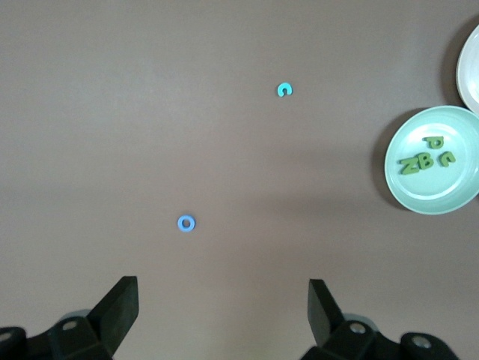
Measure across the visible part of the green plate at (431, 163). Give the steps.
Real span ~ 19.6 cm
Opposite edges: (431, 108), (431, 214)
Apparent span = 214 - 108 = 106 px
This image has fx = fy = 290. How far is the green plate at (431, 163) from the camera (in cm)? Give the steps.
Depth = focal length * real span / apparent span = 290 * 19.6 / 106 = 53.6 cm
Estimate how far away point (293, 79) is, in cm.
51.8
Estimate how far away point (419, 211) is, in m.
0.54
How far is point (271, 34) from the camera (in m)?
0.50
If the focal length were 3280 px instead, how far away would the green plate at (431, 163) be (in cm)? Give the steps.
Depth = focal length * real span / apparent span = 3280 * 19.6 / 106 = 606.5 cm
